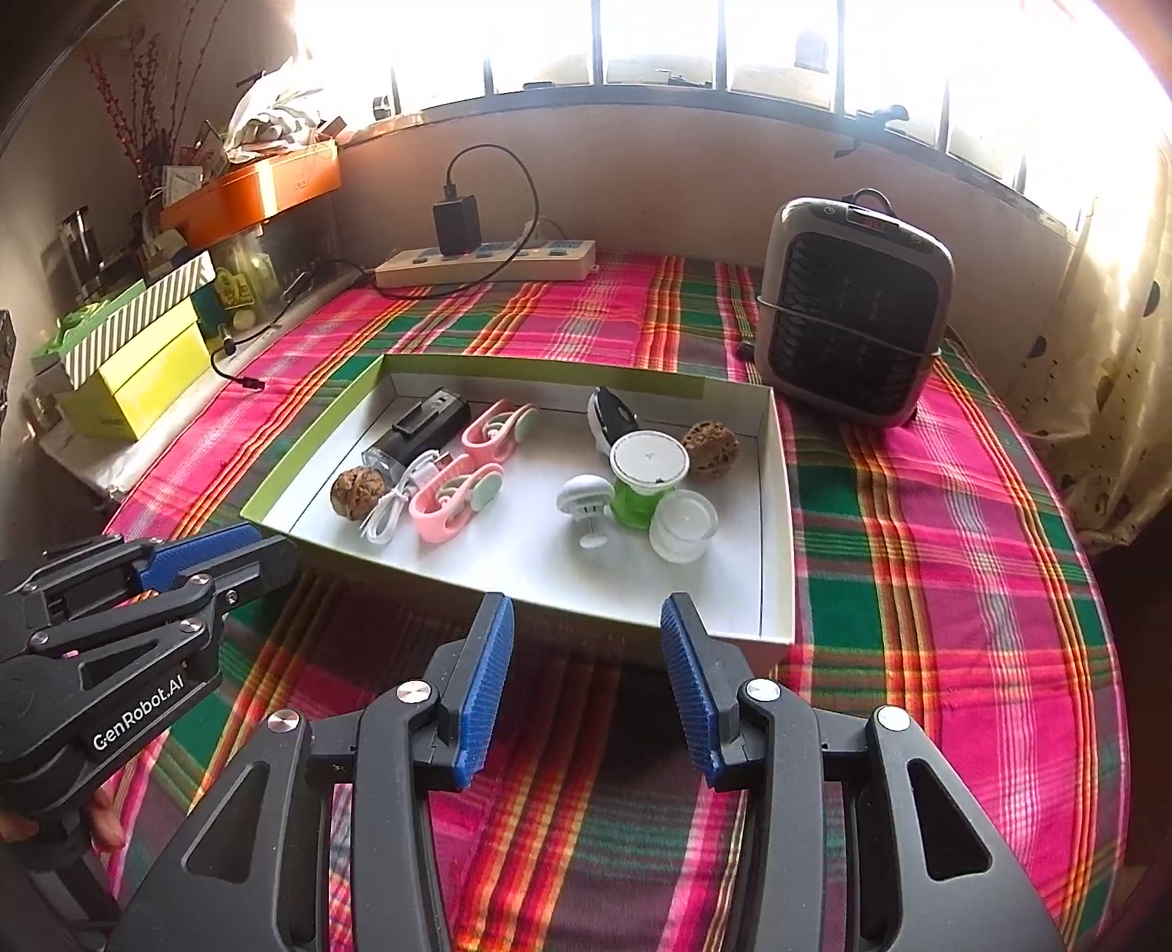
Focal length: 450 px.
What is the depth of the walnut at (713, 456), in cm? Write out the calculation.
Real span ≈ 2.8 cm
Endpoints: (705, 421), (719, 478)
Span in the image = sqrt((719 - 705)^2 + (478 - 421)^2) = 59 px
Depth = focal length * real span / span in the image = 450 * 2.8 / 59 = 21.4 cm
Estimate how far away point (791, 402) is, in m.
0.269
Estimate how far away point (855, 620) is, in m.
0.167
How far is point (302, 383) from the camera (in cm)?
32.1
